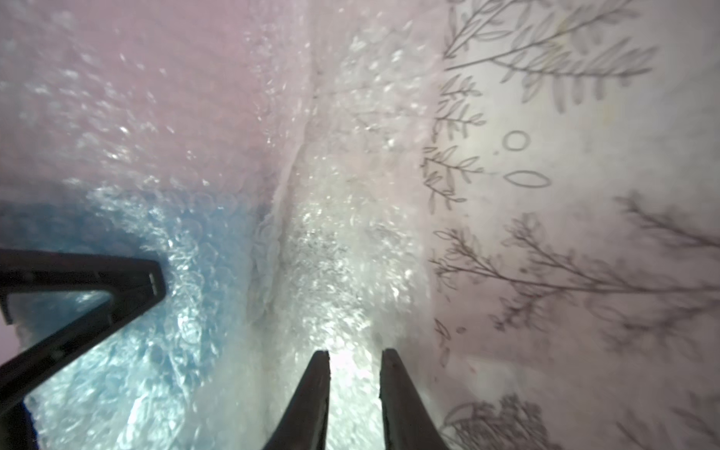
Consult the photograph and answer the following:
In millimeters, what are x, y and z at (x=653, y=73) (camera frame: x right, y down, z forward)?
(71, -34, 63)

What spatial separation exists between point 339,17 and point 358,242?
94 millimetres

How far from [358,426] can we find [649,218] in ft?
0.407

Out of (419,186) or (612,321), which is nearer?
(612,321)

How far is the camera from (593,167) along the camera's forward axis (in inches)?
2.76

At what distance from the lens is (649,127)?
0.211ft

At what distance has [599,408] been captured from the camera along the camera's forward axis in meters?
0.072

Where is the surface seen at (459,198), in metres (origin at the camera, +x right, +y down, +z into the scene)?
(0.034, -0.009, 0.089)

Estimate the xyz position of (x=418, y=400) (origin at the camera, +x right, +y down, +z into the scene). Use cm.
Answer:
(1.6, 4.4, 7.1)

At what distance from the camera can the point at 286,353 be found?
5.63 inches

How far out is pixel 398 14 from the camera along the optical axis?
0.099 metres

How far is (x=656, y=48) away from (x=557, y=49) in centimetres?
2.0

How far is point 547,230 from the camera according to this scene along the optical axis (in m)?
0.076

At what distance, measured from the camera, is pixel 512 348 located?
8.3 centimetres

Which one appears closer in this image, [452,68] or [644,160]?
[644,160]

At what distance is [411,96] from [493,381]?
0.096 meters

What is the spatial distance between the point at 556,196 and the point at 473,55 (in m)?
0.049

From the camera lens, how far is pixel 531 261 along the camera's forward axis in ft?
0.258

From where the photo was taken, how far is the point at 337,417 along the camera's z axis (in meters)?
0.125

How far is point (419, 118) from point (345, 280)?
7.1 centimetres
